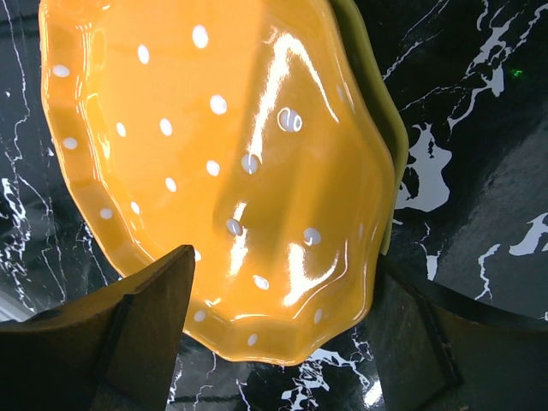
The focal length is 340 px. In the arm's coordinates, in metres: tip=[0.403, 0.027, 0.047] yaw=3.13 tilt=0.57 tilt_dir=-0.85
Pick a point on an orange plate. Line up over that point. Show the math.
Orange plate: pixel (211, 128)
Where the gripper would land: (276, 248)
Offset right in the picture ≈ -0.032 m
Offset up in the picture ≈ 0.051 m
Picture right, in the arm's axes = (cos(yaw), sin(yaw)) = (cos(3.13), sin(3.13)) = (-1.000, 0.012)
Picture up, in the arm's axes = (-sin(yaw), cos(yaw)) = (-0.012, -1.000)
Move = offset right × picture right + offset up × picture up = -0.032 × (-1.000, 0.012) + 0.051 × (-0.012, -1.000) = (0.031, -0.051) m
Target = tip + move = (0.403, 0.027) + (0.031, -0.051) = (0.434, -0.024) m
Length of the move = √(0.031² + (-0.051)²) = 0.060 m
Already lined up (within 0.02 m)? 0.060 ≥ 0.02, so no
